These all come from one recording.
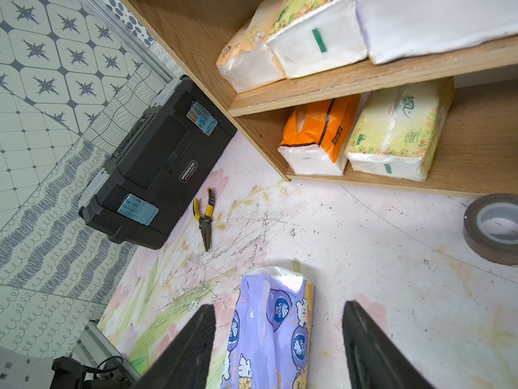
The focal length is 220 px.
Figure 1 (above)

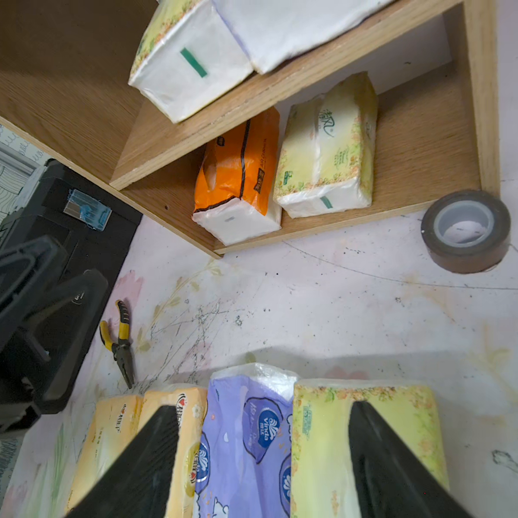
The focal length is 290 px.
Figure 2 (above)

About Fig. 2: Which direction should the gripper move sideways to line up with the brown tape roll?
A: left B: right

B: right

